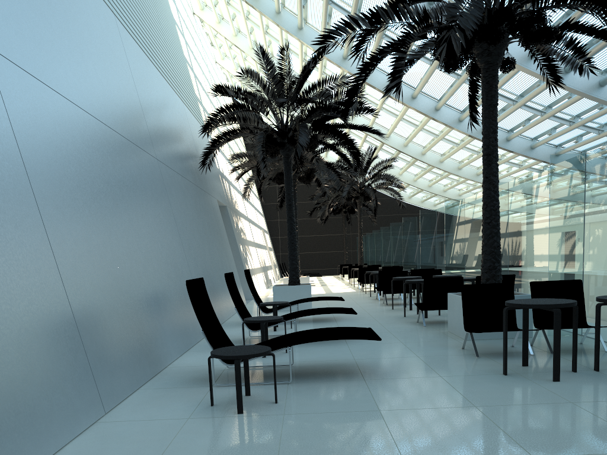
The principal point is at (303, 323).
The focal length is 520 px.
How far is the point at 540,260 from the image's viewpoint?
8.95m

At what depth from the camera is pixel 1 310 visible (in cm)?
355

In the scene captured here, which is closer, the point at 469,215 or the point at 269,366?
the point at 269,366

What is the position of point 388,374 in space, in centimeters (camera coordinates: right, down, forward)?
(95, 57, 575)

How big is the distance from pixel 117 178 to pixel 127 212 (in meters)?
0.47

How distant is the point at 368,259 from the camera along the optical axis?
1186 inches

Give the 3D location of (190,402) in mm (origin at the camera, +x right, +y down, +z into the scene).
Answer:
(-1084, 758, 4960)

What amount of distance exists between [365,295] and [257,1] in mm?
11324

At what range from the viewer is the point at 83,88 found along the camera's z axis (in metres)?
6.41

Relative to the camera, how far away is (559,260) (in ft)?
24.9

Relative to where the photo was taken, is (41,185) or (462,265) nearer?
(41,185)

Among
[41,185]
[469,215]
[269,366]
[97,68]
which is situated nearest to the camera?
[41,185]

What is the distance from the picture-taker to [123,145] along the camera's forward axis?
24.4 ft

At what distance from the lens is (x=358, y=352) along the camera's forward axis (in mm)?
7183

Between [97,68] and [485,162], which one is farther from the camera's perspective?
[485,162]

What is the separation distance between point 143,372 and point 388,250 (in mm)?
19888

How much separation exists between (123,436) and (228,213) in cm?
1421

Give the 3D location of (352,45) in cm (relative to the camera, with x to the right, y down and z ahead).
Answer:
(173, -987, 1833)

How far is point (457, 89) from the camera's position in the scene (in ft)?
54.7

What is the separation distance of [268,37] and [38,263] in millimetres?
20936

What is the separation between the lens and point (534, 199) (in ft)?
29.8

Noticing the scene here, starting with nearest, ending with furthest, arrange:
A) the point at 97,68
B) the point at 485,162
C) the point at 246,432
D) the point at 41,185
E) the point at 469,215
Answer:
the point at 246,432 < the point at 41,185 < the point at 97,68 < the point at 485,162 < the point at 469,215

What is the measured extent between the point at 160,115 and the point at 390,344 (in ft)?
22.5
